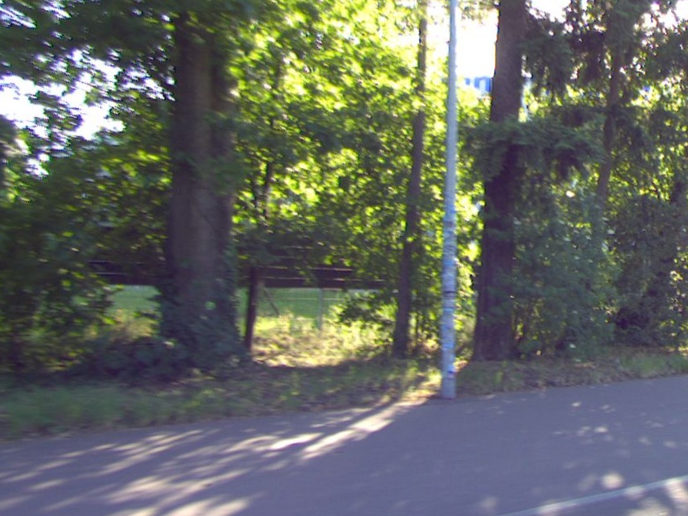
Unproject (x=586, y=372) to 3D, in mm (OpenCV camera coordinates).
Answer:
(3940, 1787, 13606)

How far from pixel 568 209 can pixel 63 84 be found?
8753 millimetres

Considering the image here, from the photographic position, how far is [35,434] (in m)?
9.30

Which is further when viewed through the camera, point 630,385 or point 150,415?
point 630,385

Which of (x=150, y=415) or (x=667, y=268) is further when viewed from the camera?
(x=667, y=268)

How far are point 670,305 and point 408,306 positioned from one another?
5.24 m

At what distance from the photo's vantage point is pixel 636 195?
59.0ft

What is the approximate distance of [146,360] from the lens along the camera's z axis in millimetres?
11486

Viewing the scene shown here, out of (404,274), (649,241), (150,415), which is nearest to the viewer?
(150,415)

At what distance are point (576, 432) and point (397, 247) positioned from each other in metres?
8.00

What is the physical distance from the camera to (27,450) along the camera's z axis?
8504mm

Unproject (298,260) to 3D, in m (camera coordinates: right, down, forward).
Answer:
(-0.68, 0.04, 14.50)

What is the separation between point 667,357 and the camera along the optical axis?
50.4 feet

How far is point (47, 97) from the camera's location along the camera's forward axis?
1379 cm

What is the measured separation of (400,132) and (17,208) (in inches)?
263

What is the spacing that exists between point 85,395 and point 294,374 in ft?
9.96

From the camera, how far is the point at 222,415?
33.8 ft

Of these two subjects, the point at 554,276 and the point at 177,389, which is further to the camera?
the point at 554,276

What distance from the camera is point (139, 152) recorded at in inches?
537

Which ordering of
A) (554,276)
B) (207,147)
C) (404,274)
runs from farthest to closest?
1. (404,274)
2. (554,276)
3. (207,147)

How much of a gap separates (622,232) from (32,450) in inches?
599

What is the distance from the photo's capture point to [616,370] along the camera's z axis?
13887 millimetres

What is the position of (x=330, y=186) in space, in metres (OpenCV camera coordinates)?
(-0.20, -1.27, 16.17)
